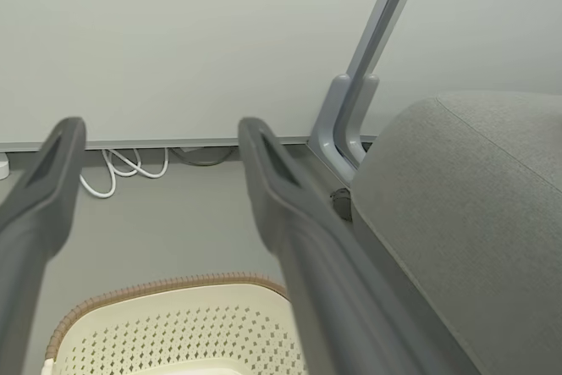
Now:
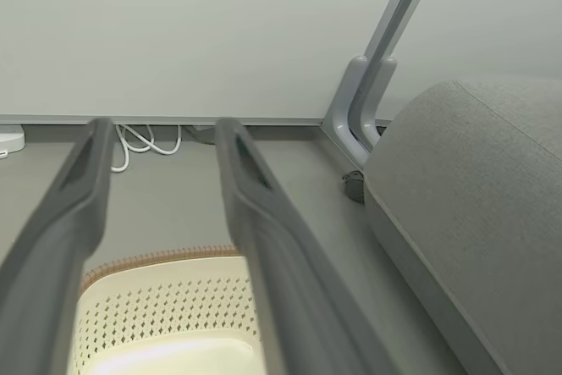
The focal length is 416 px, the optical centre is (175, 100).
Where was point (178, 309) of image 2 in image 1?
[167, 340]
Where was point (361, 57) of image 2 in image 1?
[344, 76]
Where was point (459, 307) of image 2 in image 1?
[449, 327]
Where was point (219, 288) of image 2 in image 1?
[209, 317]
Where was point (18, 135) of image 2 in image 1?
[2, 163]
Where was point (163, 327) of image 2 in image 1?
[153, 359]
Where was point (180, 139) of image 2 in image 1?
[167, 161]
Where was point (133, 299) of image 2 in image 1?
[120, 332]
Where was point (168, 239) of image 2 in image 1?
[157, 265]
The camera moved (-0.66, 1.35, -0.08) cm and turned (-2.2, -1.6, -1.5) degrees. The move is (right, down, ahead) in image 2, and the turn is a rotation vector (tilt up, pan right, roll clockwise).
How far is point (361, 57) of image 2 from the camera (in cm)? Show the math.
Same point in image 1: (344, 76)
Lens distortion: small
Corrected for the turn = (344, 76) rotated by (2.2, 1.6, 1.5) degrees = (359, 64)
Parallax in y = 64 - 57 = 7 px, too small to triangulate
Depth by eye ≈ 85.5 cm
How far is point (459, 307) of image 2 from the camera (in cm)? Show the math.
Same point in image 1: (449, 327)
Lens distortion: too large to triangulate
Depth by eye ≈ 51.0 cm
